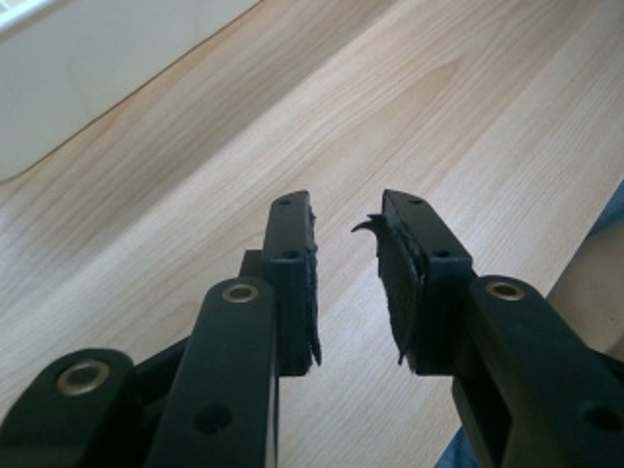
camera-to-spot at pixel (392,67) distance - 0.23 m
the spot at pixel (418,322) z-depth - 0.08 m
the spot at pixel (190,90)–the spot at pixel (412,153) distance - 0.11 m
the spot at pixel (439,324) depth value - 0.08 m
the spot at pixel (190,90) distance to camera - 0.20 m
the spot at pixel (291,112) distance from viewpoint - 0.21 m
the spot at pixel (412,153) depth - 0.22 m
